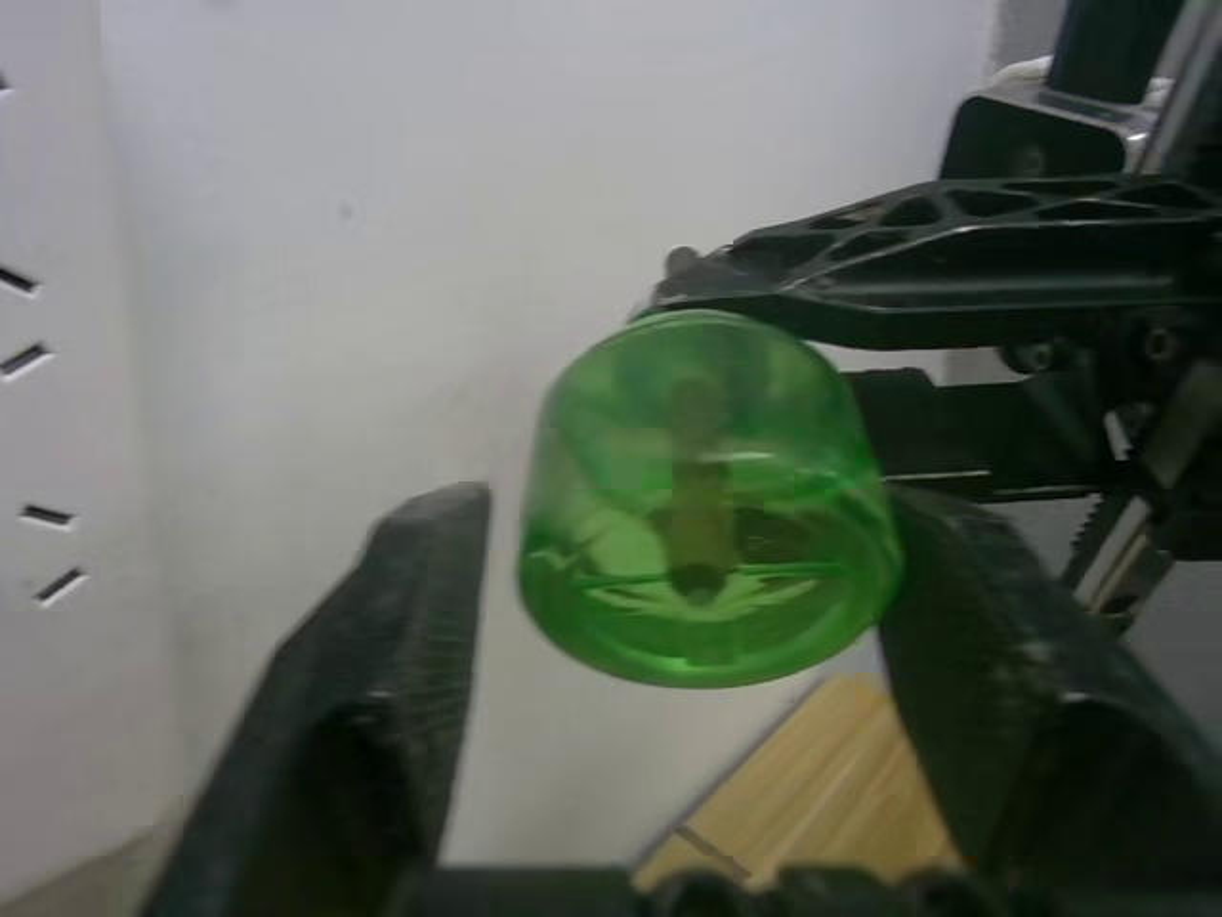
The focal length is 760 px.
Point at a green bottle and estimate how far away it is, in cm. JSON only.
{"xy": [711, 545], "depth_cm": 8.3}
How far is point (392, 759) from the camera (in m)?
0.062
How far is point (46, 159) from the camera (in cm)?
12.5
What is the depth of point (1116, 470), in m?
0.125
